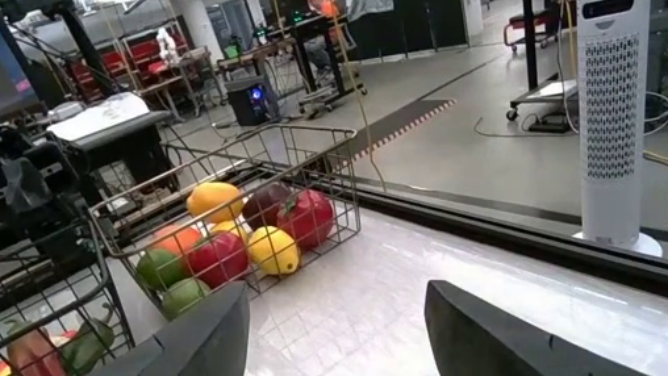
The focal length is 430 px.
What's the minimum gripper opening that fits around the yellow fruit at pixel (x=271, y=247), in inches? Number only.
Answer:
2.2
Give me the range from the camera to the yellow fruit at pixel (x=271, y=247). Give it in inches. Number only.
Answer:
18.9
